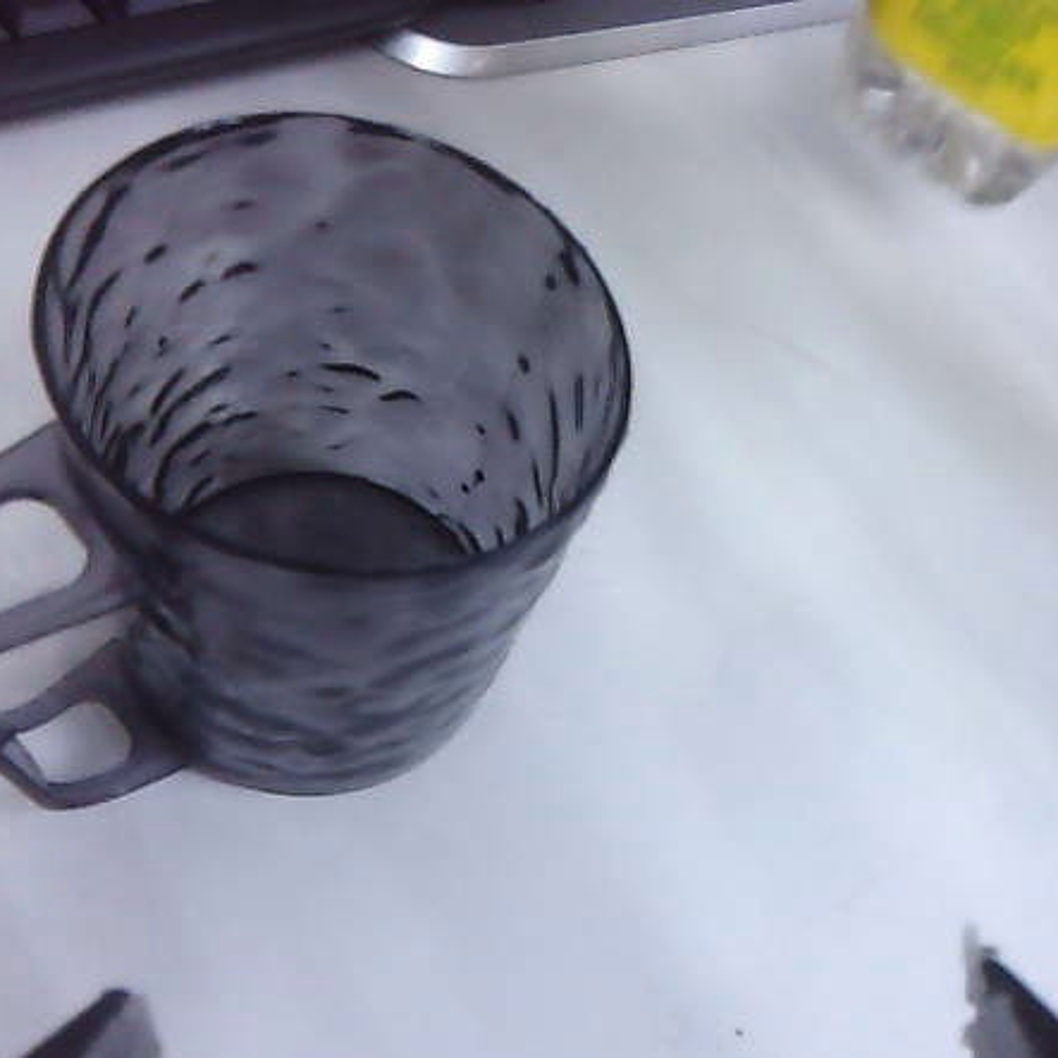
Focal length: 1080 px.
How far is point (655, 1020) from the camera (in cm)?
21.1
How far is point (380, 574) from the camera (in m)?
0.13
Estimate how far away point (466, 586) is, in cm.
14.1
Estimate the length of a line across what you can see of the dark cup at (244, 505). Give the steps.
Actual size ≈ 12.7 cm
Edge pixels: (73, 805), (449, 148)
Size in the image = √((449 − 73)² + (805 − 148)²) = 757 px
